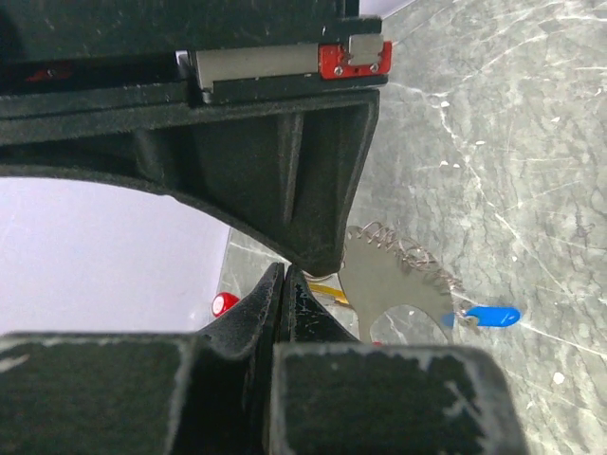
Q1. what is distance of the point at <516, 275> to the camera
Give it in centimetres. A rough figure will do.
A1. The point at <516, 275> sits about 31 centimetres away.

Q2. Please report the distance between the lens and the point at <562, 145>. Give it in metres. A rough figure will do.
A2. 0.32 metres or so.

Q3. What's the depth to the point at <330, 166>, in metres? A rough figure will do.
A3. Around 0.12 metres.

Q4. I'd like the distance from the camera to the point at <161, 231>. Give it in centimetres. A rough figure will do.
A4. It's 60 centimetres away.

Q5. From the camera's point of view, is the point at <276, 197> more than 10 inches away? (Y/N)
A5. N.

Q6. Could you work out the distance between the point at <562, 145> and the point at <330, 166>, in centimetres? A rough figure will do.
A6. Around 30 centimetres, point to point.

